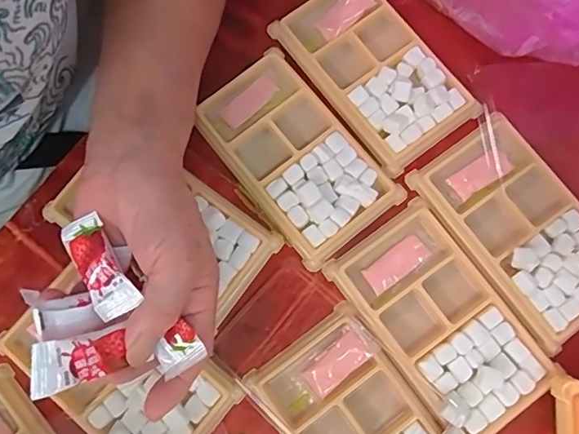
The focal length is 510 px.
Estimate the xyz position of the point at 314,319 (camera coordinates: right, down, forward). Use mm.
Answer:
(16, 64, 317)

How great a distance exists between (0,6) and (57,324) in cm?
14.7

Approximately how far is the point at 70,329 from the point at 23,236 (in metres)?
0.112

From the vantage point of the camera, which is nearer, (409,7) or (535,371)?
(535,371)

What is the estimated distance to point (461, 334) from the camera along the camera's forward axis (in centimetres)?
30.4

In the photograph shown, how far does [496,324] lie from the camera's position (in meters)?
0.306

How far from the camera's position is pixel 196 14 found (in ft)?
1.020

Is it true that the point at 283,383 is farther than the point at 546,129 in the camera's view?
No

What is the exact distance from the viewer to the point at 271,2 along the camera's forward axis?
368mm

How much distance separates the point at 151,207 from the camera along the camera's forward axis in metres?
0.256

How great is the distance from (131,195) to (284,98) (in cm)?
13.6

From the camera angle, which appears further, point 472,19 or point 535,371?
point 472,19

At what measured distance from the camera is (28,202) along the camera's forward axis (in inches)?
13.33

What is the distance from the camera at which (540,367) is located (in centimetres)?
30.0

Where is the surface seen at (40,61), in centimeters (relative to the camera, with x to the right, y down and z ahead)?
(-12.8, -8.0, 26.1)

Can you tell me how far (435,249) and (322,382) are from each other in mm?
109

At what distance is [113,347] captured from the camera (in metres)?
0.258

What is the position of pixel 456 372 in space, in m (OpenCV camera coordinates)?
(0.099, 0.092, 0.300)

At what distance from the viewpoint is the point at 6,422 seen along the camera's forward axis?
0.303m

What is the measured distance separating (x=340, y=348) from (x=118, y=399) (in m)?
0.135
